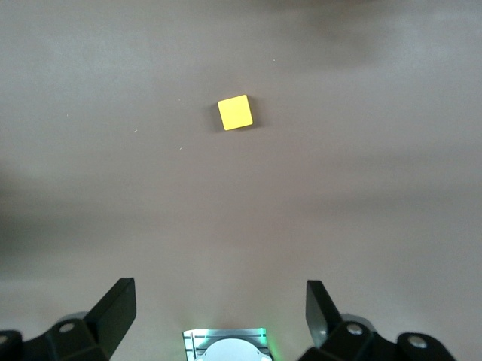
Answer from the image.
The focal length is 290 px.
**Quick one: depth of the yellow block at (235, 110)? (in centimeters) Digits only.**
48.9

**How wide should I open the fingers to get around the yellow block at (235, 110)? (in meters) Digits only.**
0.049

